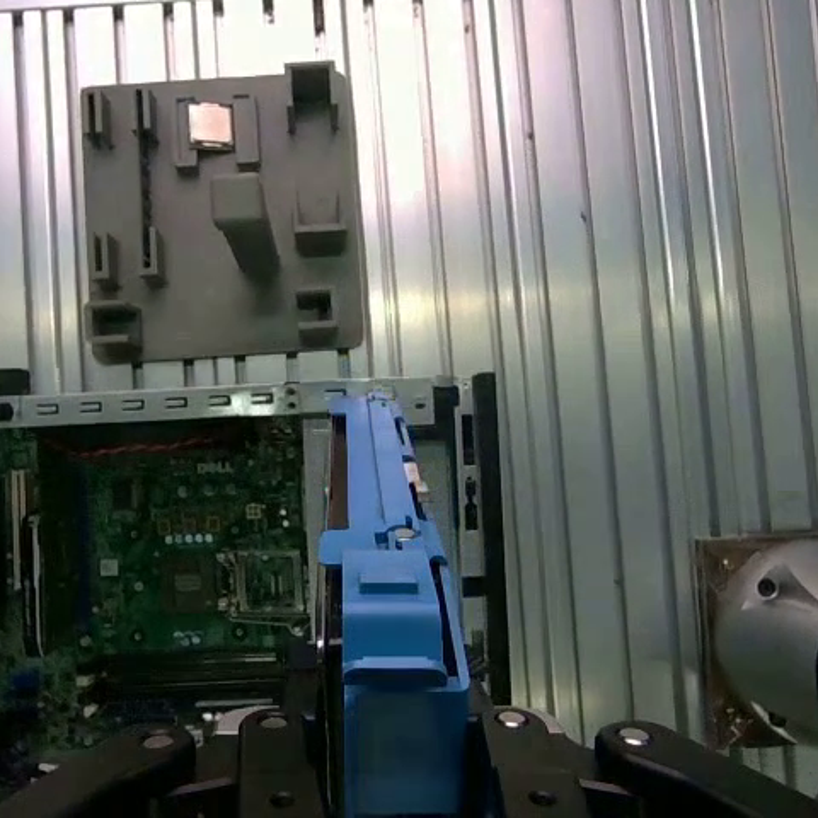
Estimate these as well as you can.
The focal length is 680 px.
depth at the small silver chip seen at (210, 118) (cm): 51.5
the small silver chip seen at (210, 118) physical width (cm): 3.2
